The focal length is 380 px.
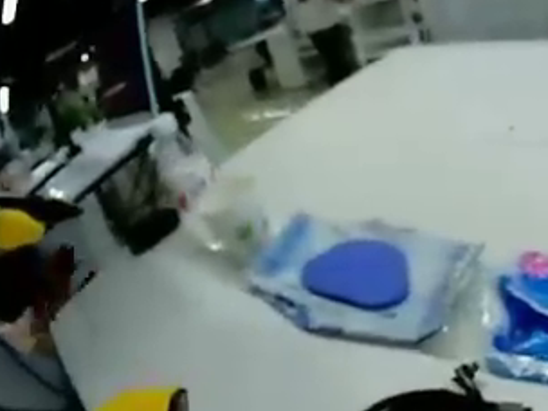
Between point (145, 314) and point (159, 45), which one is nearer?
point (145, 314)

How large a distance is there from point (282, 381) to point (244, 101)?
4.526 meters

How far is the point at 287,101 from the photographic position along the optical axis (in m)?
3.813

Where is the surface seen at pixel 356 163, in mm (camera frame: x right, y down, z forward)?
(114, -60, 527)

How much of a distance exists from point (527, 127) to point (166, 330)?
1.710 feet

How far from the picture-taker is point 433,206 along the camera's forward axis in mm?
373

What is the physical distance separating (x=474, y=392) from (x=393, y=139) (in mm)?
422

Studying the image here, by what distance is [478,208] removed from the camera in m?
0.339

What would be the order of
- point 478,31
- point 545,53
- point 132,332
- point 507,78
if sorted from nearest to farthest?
1. point 132,332
2. point 507,78
3. point 545,53
4. point 478,31

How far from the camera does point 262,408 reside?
26.1 cm

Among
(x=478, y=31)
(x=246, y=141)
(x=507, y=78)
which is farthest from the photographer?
(x=246, y=141)

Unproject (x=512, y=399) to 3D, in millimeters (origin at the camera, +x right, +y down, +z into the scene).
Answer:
(139, 121, 178)

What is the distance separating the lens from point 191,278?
1.490ft

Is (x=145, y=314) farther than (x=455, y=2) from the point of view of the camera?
No

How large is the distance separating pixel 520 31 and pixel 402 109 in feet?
2.011

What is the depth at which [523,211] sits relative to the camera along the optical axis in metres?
0.306

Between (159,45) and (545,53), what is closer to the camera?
(545,53)

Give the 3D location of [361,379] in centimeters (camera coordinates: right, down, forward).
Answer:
(5.7, 12.3, 24.5)

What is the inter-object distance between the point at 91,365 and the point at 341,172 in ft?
1.362

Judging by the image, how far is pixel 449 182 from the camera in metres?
0.396

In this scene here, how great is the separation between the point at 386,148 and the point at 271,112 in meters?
3.260

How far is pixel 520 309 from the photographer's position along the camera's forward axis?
8.06 inches

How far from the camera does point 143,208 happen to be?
62.4 cm
